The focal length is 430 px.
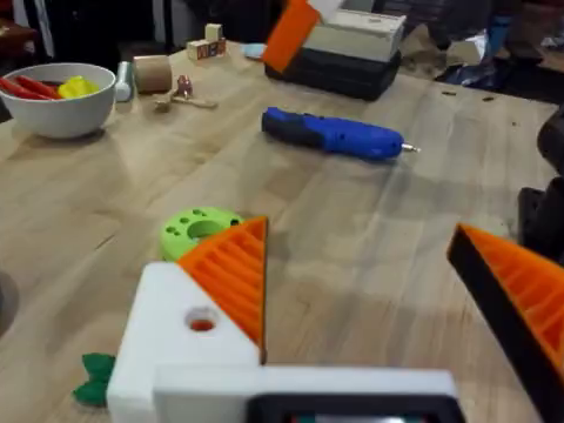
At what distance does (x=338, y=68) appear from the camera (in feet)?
2.58

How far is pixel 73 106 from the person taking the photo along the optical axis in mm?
532

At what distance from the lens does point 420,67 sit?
102.3 cm

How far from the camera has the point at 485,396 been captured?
1.056ft

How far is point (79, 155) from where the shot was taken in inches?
21.74

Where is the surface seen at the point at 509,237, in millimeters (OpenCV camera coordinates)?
(248, 29, 484)

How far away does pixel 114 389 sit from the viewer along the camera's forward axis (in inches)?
4.31

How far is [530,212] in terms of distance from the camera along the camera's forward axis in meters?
0.51

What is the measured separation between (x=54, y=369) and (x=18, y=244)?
0.528 ft

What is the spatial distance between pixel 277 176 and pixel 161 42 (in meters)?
2.27

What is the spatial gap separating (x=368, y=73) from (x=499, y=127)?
0.24 m

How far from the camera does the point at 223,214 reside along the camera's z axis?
1.441ft

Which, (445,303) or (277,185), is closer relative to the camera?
(445,303)

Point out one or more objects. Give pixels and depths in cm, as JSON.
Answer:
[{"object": "table", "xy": [341, 217], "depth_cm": 48.7}]

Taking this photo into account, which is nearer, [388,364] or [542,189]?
[388,364]

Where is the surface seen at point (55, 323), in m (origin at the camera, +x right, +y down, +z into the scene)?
(-0.183, 0.091, 0.334)

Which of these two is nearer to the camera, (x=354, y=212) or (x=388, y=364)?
(x=388, y=364)

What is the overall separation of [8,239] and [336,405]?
16.53 inches
